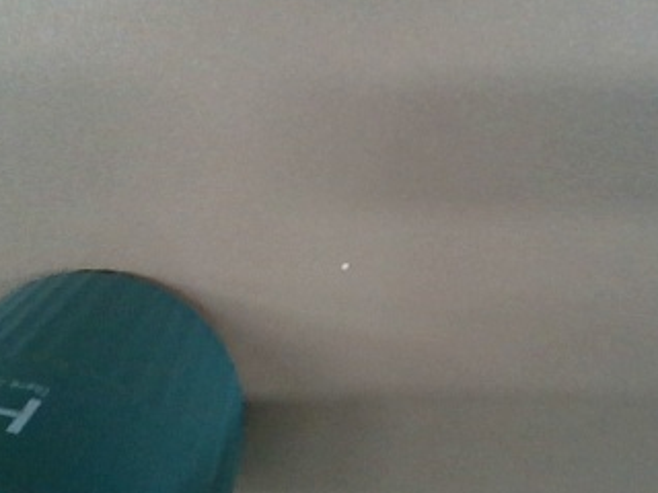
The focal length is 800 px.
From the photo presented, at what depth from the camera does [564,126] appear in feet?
0.62

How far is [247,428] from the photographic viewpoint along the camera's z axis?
0.711ft

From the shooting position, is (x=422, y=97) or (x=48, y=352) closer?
(x=48, y=352)

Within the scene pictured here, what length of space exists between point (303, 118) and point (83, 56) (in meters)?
0.05

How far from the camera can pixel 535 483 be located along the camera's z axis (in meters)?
0.22

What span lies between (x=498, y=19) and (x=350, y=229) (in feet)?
0.20

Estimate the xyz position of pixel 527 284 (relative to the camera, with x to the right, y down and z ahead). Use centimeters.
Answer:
(5.0, 1.0, 20.2)

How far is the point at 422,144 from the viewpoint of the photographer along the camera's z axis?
0.628 ft

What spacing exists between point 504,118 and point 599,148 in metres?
0.02

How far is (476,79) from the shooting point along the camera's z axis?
0.611ft

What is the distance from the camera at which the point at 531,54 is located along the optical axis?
7.25 inches

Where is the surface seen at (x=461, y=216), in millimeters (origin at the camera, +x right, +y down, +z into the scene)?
(33, -7, 197)

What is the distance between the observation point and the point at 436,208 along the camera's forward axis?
0.644ft

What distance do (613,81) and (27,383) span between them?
143mm

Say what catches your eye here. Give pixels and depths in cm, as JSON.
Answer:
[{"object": "cup", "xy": [87, 411], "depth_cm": 14.1}]

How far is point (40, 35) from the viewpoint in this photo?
7.28 inches

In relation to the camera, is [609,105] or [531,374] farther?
[531,374]
